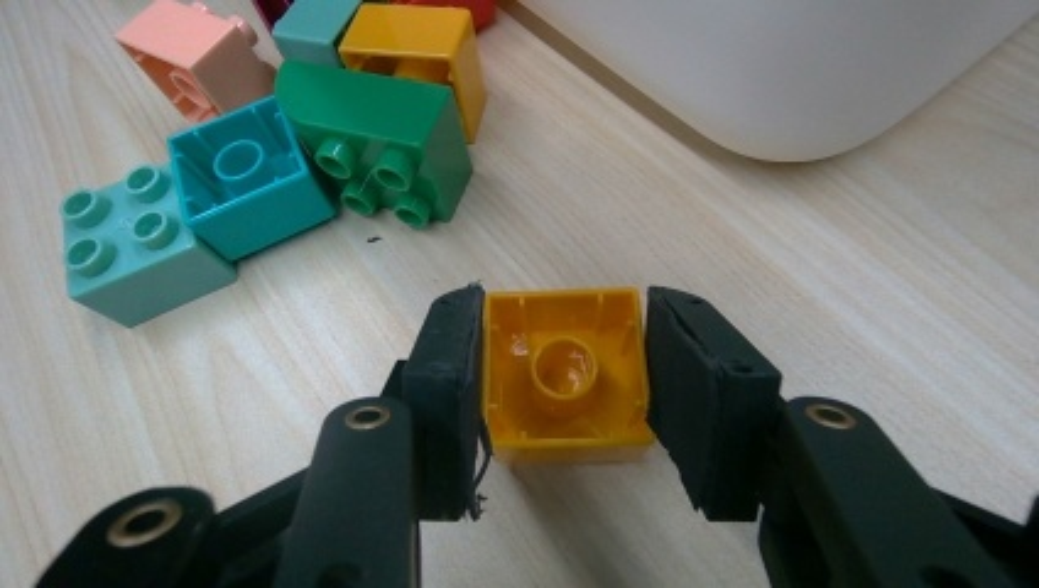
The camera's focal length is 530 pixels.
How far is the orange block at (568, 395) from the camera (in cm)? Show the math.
Actual span ≈ 2.9 cm
Edge pixels: (568, 292), (568, 459)
Span in the image = 459 − 292 = 167 px
Distance = focal length × actual span / span in the image = 530 × 2.9 / 167 = 9.2 cm
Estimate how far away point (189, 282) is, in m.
0.138
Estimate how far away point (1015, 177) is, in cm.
13.8
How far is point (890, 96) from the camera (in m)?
0.118
